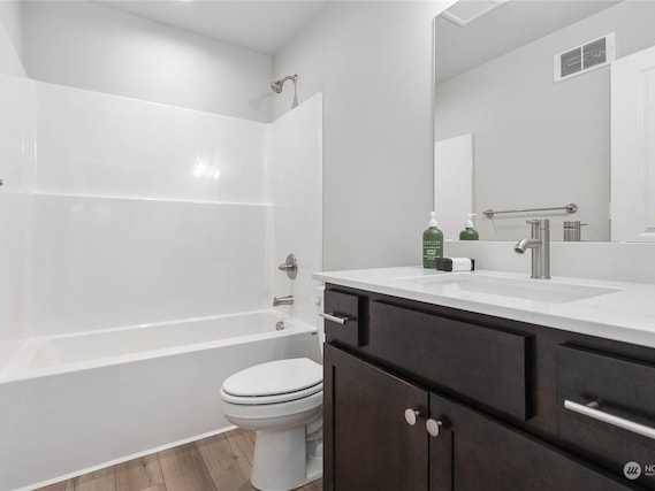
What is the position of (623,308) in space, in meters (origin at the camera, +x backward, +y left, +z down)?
(-0.61, -0.51, 0.11)

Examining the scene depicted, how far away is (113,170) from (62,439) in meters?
1.54

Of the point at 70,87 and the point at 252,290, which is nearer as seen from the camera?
the point at 70,87

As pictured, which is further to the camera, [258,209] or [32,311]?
[258,209]

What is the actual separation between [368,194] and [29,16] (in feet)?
7.17

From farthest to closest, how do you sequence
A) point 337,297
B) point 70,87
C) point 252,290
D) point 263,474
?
point 252,290 → point 70,87 → point 263,474 → point 337,297

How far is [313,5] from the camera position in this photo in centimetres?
222

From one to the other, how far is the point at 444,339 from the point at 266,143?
8.19 feet

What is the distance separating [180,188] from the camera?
2.61 meters

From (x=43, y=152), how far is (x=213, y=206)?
100cm

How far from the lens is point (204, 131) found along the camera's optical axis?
2.67m

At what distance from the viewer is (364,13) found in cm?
188

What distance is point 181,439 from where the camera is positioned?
1.89 meters

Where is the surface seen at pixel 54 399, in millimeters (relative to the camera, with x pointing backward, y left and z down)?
(-1625, 1171, 664)

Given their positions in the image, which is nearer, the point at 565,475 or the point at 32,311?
the point at 565,475

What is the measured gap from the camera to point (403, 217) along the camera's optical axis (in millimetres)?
1675

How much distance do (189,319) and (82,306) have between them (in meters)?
0.62

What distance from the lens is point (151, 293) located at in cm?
246

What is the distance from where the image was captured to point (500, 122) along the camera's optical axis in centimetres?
131

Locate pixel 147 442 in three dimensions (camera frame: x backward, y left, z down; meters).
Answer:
(-1.81, 0.87, 0.95)

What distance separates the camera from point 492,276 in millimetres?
1131

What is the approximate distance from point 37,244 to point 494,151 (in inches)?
95.6

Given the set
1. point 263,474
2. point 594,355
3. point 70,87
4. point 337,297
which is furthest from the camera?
point 70,87
